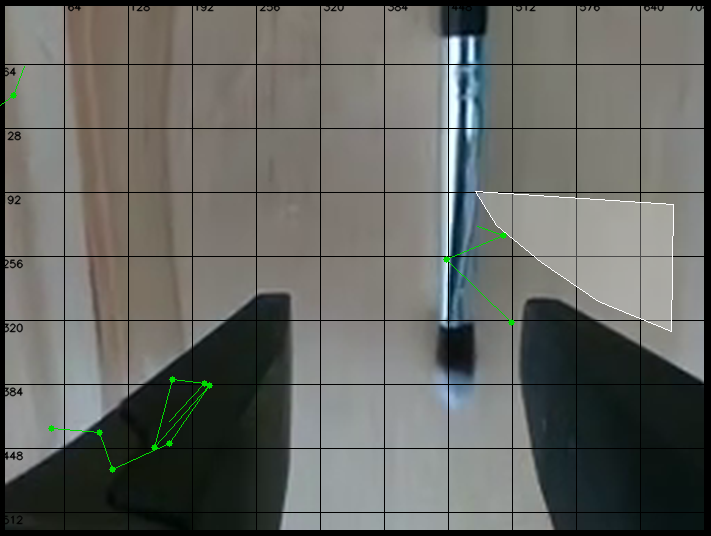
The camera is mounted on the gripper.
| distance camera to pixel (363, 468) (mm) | 137 |
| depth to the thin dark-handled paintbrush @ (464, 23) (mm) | 121 |
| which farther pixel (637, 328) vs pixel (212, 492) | pixel (637, 328) |
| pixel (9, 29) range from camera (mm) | 112 |
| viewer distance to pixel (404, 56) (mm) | 123 |
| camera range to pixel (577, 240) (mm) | 134 |
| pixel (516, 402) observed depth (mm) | 139 |
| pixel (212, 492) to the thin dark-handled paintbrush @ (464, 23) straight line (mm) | 78 |
